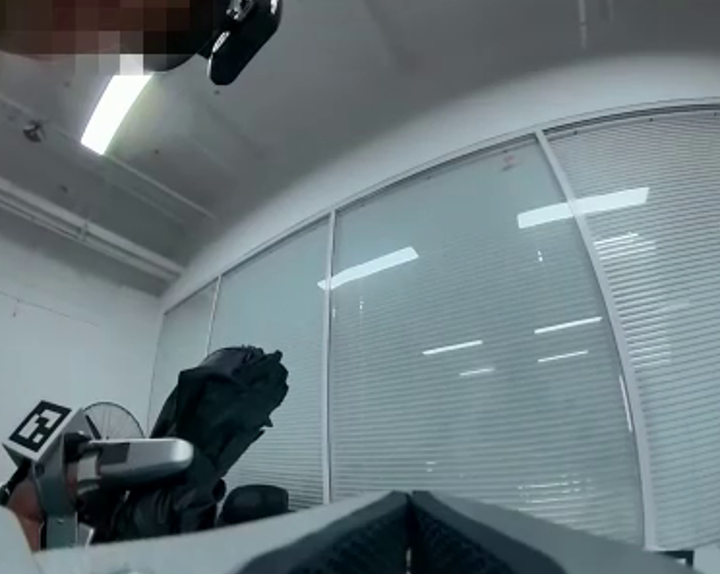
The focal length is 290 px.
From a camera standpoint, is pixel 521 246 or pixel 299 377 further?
pixel 299 377

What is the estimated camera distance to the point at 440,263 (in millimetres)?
1151

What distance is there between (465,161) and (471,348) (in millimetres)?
926

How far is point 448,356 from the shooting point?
0.962 metres

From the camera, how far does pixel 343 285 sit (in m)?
1.407

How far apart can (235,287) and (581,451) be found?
2.107 metres

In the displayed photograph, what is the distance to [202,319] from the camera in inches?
83.96

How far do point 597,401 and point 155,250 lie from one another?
3.690 meters

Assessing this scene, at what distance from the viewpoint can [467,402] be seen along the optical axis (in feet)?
2.793

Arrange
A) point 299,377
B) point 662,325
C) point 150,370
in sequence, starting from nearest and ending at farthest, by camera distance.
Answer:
point 662,325 → point 299,377 → point 150,370

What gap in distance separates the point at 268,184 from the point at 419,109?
1.294 meters

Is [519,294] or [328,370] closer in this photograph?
[519,294]

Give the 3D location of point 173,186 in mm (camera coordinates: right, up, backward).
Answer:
(-2011, 1132, -2994)

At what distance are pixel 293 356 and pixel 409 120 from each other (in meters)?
1.531

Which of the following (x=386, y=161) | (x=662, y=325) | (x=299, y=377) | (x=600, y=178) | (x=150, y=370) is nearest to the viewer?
(x=662, y=325)

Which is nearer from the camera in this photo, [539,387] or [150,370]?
[539,387]

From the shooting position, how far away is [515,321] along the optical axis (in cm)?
87.8

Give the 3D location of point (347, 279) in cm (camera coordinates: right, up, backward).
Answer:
(-6.0, 3.8, -140.8)

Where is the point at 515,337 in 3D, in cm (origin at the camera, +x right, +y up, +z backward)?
(50.7, -15.2, -85.5)

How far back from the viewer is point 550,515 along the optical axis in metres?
0.554

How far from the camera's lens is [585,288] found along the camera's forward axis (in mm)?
788

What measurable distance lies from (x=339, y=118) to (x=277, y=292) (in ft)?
4.807

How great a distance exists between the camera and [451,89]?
167.0 centimetres
